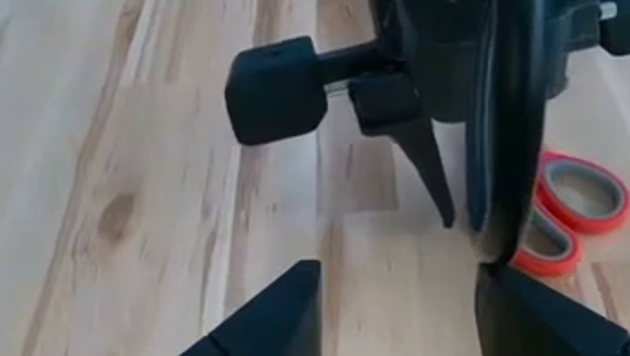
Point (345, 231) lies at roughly 305 millimetres from the camera.
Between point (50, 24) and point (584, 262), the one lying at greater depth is point (50, 24).
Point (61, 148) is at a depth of 367 millimetres.
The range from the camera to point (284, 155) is 342 millimetres.
